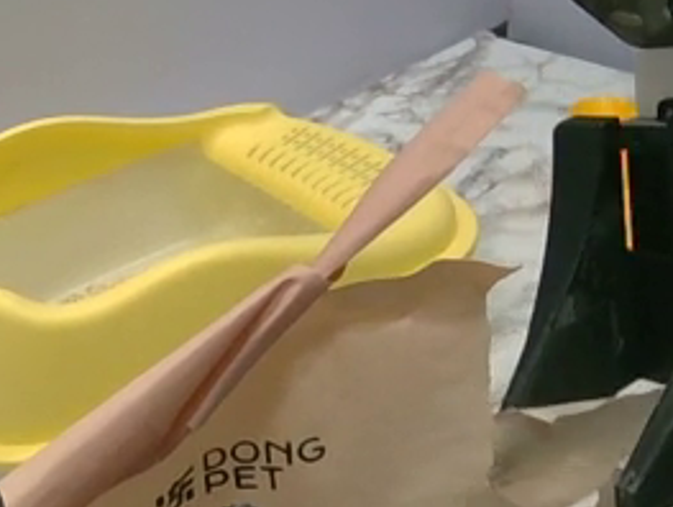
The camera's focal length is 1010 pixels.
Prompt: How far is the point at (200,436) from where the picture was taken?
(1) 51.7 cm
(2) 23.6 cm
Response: (2) 23.6 cm

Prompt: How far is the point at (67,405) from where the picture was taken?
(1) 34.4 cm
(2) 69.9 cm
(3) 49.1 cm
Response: (3) 49.1 cm

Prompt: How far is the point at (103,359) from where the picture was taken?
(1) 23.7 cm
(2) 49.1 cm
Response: (2) 49.1 cm

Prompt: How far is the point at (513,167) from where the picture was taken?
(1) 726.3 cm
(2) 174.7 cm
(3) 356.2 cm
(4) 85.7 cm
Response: (4) 85.7 cm

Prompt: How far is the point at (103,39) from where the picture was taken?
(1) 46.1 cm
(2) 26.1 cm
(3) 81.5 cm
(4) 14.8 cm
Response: (3) 81.5 cm

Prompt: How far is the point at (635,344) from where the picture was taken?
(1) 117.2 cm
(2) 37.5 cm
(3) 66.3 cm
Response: (2) 37.5 cm

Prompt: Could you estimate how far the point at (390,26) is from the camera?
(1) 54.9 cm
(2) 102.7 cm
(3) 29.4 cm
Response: (2) 102.7 cm

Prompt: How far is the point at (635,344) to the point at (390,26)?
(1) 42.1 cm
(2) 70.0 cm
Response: (2) 70.0 cm

